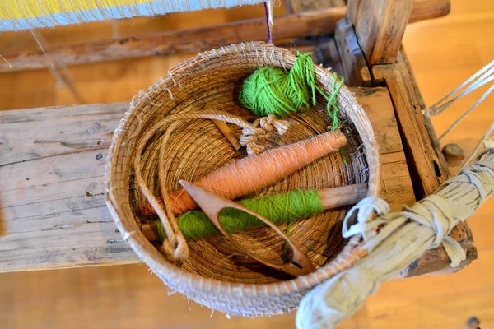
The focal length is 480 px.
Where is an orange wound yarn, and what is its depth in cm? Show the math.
Pixel: (259, 169)
Endpoints: (172, 204), (343, 136)
Apparent span = √((343 - 172)² + (204 - 136)²) = 184 px
Actual span ≈ 25.5 cm
Depth = focal length × actual span / apparent span = 480 × 25.5 / 184 = 66.5 cm
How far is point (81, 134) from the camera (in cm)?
73.2
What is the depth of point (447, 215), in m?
0.58
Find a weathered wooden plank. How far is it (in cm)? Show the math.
Pixel: (412, 128)
Endpoints: (390, 64), (431, 192)
Apparent span = √((431 - 390)² + (192 - 64)²) = 134 px
Actual span ≈ 19.8 cm
Depth = focal length × actual span / apparent span = 480 × 19.8 / 134 = 70.9 cm
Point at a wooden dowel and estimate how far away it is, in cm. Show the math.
Pixel: (323, 195)
Endpoints: (142, 233), (366, 192)
Apparent span = √((366 - 142)² + (233 - 192)²) = 228 px
Actual span ≈ 30.7 cm
Depth = focal length × actual span / apparent span = 480 × 30.7 / 228 = 64.6 cm
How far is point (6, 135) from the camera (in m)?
0.74
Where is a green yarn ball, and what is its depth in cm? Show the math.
Pixel: (281, 89)
Endpoints: (240, 102), (314, 78)
Apparent span = √((314 - 240)² + (102 - 78)²) = 78 px
Actual span ≈ 10.9 cm
Depth = focal length × actual span / apparent span = 480 × 10.9 / 78 = 67.1 cm
